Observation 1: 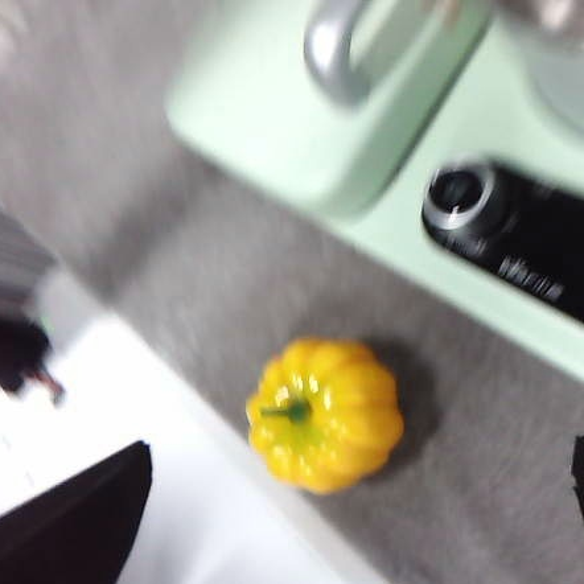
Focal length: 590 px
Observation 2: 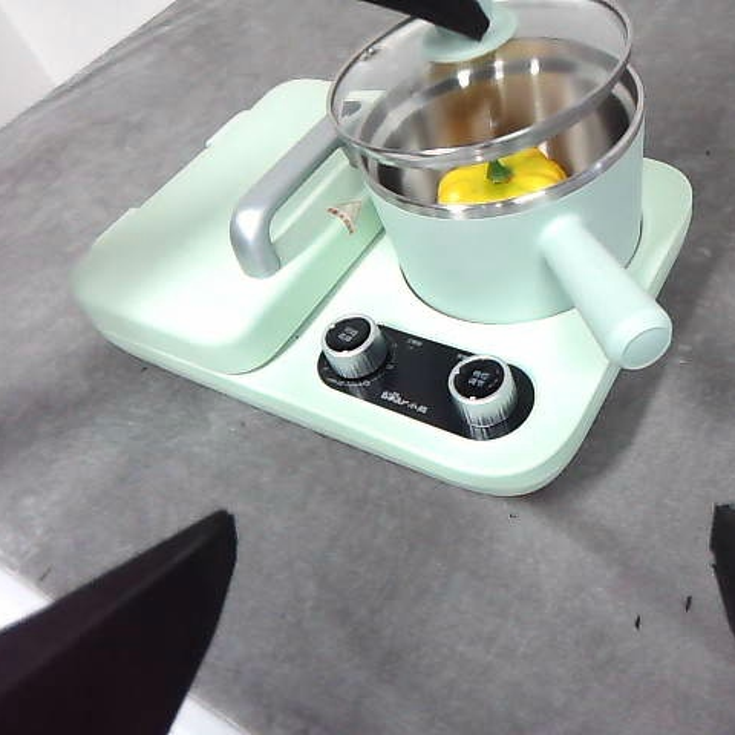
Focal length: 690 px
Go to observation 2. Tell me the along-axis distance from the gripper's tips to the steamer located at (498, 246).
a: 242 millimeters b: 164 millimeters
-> a
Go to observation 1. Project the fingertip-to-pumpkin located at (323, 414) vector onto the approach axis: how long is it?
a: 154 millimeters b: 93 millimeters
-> a
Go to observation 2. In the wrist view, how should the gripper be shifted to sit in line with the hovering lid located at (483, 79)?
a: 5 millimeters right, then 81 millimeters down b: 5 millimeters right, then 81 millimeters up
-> b
